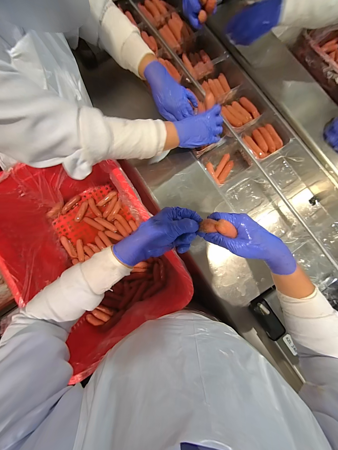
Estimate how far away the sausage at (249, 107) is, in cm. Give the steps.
Edges: (240, 97), (258, 116)
Actual size ~ 8.3 cm
Size in pixels = sqrt((258 - 240)**2 + (116 - 97)**2) = 26 px
Focal length ~ 180 px
Depth = focal length * actual size / size in pixels = 180 * 8.3 / 26 = 57.5 cm
